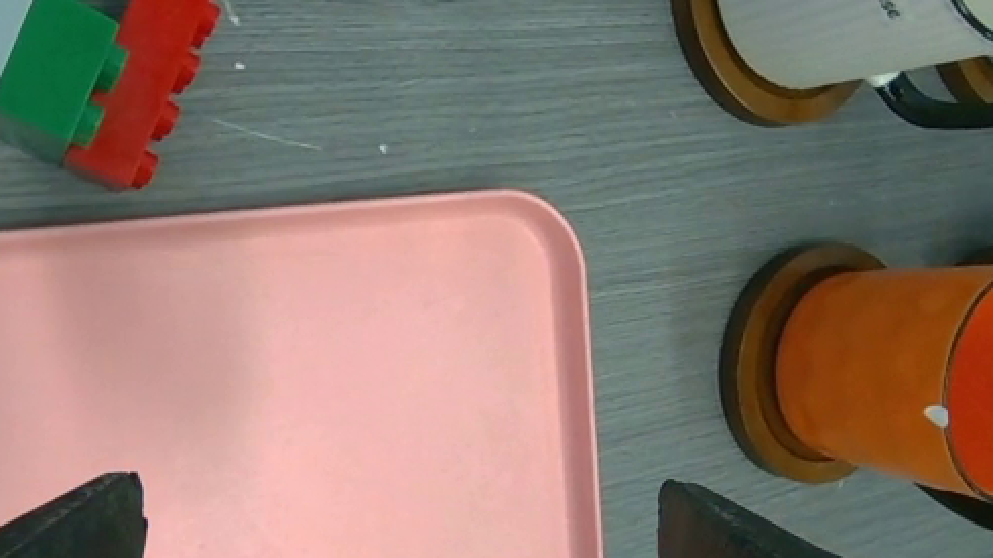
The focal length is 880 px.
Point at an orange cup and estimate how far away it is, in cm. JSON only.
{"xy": [935, 360], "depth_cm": 30.7}
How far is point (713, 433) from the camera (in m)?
0.386
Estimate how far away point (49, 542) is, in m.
0.112
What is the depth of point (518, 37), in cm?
32.5
